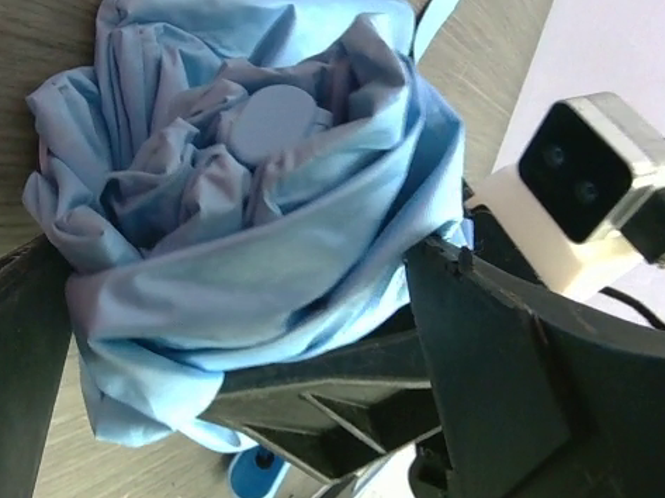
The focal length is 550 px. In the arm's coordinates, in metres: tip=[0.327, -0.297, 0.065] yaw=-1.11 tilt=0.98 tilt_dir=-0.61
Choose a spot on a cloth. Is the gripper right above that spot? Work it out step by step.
Cloth: at (217, 266)
Spot straight below the gripper: (115, 189)
Gap right in the image ≈ -0.022 m (measured parallel to the ground, though from here the point appears right of the landing spot)
Gap up in the image ≈ 0.010 m (measured parallel to the ground, though from here the point appears below the landing spot)
Image right, in the arm's axes = (cos(yaw), sin(yaw)) = (cos(-1.11), sin(-1.11)) = (0.445, -0.896)
Image up, in the arm's axes = (-sin(yaw), cos(yaw)) = (0.896, 0.445)
Move = gap right × image right + gap up × image up = -0.022 × (0.445, -0.896) + 0.010 × (0.896, 0.445) = (-0.001, 0.024) m
Target = tip + move = (0.327, -0.297) + (-0.001, 0.024) = (0.326, -0.273) m
Distance to move = √((-0.001)² + 0.024²) = 0.024 m
Lined up (within 0.02 m)? 0.024 ≥ 0.02, so no
